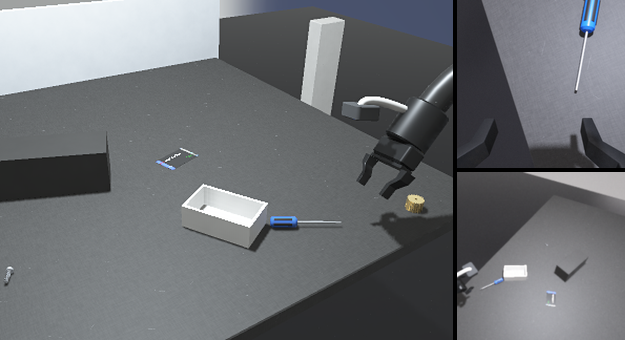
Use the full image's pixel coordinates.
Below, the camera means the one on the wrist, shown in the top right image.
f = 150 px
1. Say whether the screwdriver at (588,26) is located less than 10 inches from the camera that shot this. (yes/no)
yes
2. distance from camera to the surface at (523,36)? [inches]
about 9.3 inches
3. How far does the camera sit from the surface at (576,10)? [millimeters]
about 211 millimeters
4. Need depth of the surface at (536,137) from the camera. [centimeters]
about 21.5 centimeters
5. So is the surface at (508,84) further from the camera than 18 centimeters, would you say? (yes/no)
yes
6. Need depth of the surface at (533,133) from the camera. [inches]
about 8.5 inches
